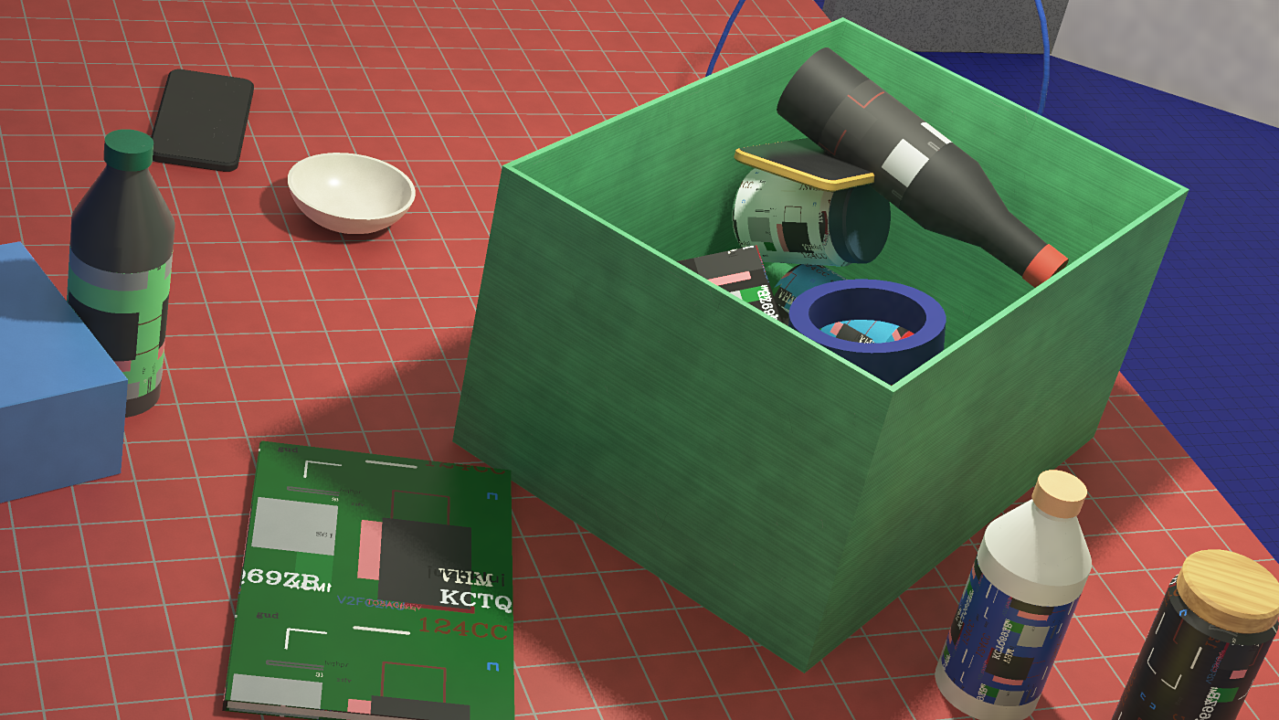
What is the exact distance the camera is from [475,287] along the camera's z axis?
5.469 feet

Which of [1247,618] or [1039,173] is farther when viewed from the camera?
[1039,173]

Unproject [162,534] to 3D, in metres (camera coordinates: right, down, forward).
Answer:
(-0.298, 0.109, 1.366)

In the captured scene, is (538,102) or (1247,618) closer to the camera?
(1247,618)

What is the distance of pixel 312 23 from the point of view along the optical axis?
1974mm

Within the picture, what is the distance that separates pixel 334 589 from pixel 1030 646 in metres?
0.43

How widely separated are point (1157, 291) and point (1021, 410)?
92.48 inches

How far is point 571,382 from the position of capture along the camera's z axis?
4.629 ft

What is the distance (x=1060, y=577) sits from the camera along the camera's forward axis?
1.31 meters

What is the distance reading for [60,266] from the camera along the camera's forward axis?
62.34 inches

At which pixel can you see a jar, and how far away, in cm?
(1204, 641), 128.4 cm

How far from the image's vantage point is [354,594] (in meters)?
1.34

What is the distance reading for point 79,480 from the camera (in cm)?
138.8

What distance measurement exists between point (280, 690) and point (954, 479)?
1.506 ft

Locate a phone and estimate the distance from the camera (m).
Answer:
[804, 164], 1.506 m

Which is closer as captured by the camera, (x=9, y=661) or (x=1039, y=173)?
(x=9, y=661)

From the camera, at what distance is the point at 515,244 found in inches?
55.03

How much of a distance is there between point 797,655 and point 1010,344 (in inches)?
9.40

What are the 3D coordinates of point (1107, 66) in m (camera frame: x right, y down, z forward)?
(0.949, -0.595, 4.432)
